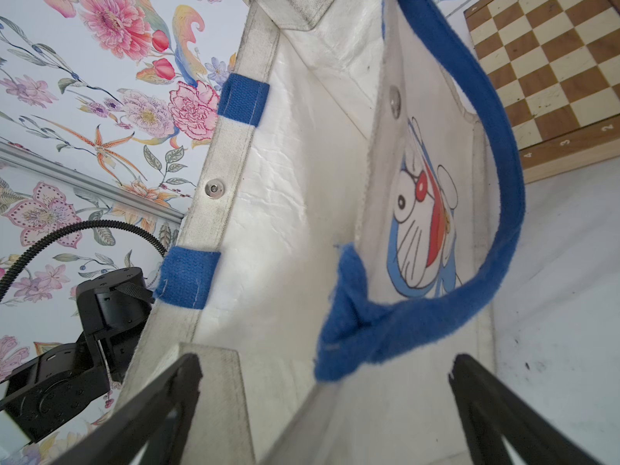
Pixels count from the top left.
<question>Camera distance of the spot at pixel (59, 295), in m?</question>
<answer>Roughly 0.702 metres.</answer>
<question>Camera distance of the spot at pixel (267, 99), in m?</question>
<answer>Roughly 0.231 metres.</answer>
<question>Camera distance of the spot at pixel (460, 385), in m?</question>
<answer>Roughly 0.090 metres.</answer>
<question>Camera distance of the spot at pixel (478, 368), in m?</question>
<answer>Roughly 0.082 metres.</answer>
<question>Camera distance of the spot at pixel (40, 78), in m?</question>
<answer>Roughly 0.554 metres.</answer>
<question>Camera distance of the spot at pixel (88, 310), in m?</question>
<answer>Roughly 0.307 metres.</answer>
